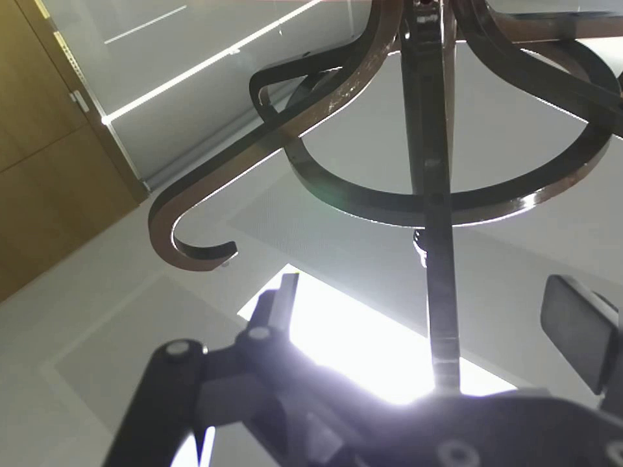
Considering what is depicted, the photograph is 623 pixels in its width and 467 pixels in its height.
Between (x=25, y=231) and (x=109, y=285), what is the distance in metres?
0.461

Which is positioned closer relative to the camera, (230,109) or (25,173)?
(25,173)

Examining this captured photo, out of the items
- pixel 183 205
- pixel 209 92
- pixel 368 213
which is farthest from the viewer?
pixel 209 92

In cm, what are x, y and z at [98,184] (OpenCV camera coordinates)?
(-106.1, -24.5, 227.3)

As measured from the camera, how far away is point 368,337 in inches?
44.17

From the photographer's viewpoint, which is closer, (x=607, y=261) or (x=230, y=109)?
(x=607, y=261)

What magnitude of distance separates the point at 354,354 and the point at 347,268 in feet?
0.915

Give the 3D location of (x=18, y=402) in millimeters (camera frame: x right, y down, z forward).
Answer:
(-1071, 620, 1685)

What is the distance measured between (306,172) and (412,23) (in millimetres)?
132

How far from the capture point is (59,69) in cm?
196.1

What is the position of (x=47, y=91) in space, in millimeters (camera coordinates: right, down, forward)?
(-1129, -608, 1961)

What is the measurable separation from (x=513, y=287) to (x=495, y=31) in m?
0.969

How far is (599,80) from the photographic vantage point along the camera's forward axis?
0.340 m

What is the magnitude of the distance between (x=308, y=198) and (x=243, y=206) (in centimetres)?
23.7

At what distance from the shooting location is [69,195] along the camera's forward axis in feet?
7.176

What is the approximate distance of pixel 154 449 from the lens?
8.5 cm

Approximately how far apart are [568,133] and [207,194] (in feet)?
8.019

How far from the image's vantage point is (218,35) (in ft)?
8.697

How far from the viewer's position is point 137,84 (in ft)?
7.827

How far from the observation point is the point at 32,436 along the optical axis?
1.568 meters

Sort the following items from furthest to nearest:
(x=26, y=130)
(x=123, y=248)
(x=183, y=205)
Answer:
(x=123, y=248) > (x=26, y=130) > (x=183, y=205)

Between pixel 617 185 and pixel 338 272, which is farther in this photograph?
pixel 617 185

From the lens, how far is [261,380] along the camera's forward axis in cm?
10.5
